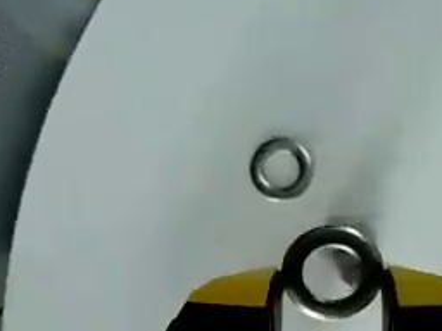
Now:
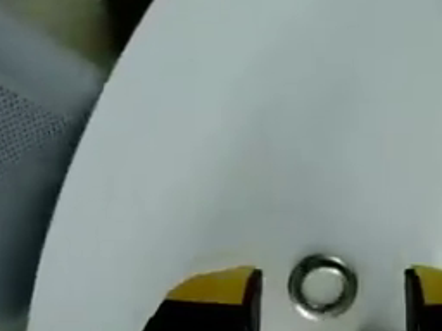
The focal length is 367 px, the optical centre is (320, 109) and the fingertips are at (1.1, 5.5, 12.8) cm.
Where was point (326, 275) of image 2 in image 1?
[285, 159]
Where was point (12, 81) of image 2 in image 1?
[12, 10]
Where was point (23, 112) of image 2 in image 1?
[17, 42]
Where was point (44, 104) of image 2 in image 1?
[36, 34]
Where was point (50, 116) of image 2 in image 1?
[40, 50]
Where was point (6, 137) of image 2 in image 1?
out of view
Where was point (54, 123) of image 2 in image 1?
[42, 57]
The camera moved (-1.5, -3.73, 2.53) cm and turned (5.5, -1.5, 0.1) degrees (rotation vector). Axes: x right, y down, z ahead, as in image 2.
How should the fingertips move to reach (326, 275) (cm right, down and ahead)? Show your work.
Same point in image 1: (285, 159)
Lens distortion: too large to triangulate
Depth by eye ≈ 18.1 cm
Right of the camera ≈ 0.3 cm
Down from the camera ≈ 8.9 cm
From the fingertips = (right, down, depth) - fingertips = (0.3, 8.9, 18.1) - (1.1, 5.5, 12.8) = (-0.8, 3.4, 5.3) cm
Is that point where the fingertips would close? no
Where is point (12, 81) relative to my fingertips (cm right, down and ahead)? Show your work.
Same point in image 1: (12, 10)
Lens distortion: too large to triangulate
Depth by eye ≈ 15.7 cm
Right of the camera ≈ -17.9 cm
Down from the camera ≈ -1.6 cm
From the fingertips = (right, down, depth) - fingertips = (-17.9, -1.6, 15.7) - (1.1, 5.5, 12.8) = (-19.0, -7.1, 2.9) cm
Is that point where the fingertips would close? no
